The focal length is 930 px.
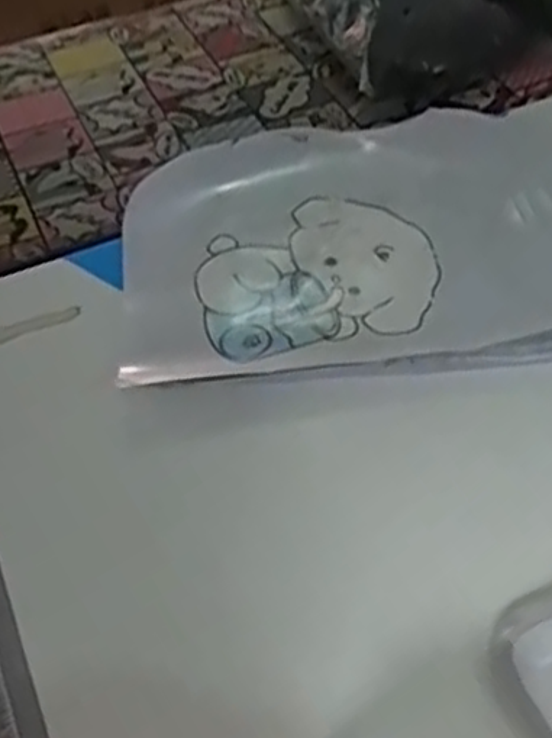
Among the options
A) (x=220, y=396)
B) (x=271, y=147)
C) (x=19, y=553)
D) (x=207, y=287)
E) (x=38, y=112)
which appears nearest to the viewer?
(x=19, y=553)

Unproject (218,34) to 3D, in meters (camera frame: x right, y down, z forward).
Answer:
(-0.048, -0.274, 0.789)

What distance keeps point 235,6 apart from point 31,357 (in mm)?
416

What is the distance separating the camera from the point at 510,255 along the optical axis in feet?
1.82

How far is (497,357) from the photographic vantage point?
49.2 cm

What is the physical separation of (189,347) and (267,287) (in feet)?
0.22

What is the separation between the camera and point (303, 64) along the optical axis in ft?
2.43

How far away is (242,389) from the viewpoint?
494mm

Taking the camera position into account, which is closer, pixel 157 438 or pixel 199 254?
pixel 157 438

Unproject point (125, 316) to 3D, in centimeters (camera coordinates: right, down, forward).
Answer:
(-8.6, -2.9, 53.8)

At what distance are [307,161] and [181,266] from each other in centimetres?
11.9

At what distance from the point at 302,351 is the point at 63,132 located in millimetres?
297

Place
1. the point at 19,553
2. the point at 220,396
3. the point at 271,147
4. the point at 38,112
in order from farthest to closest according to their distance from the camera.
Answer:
the point at 38,112 → the point at 271,147 → the point at 220,396 → the point at 19,553

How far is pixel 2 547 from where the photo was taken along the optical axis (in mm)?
449

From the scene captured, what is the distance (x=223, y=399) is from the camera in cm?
49.0

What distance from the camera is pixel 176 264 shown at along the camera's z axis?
569 millimetres

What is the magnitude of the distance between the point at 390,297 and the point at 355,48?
9.56 inches

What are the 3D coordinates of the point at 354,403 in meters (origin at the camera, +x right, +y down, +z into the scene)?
(0.041, 0.018, 0.483)

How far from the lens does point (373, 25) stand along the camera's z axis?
687mm

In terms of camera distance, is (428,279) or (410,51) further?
(410,51)

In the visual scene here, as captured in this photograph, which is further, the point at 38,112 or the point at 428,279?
the point at 38,112

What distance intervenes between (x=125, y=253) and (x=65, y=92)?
8.40 inches

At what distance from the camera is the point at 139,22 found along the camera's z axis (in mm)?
813
